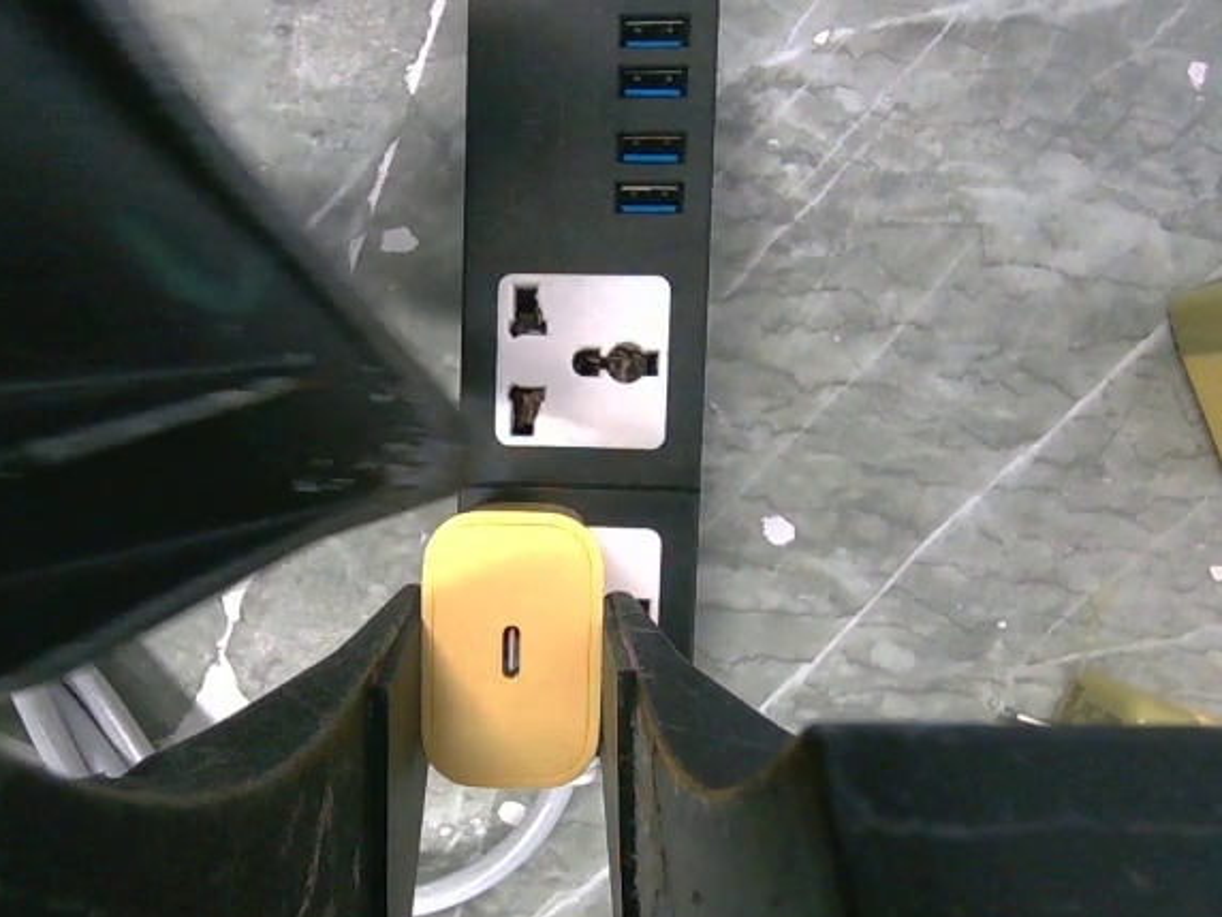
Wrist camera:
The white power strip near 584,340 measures 3 centimetres across.
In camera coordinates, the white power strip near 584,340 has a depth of 16 centimetres.
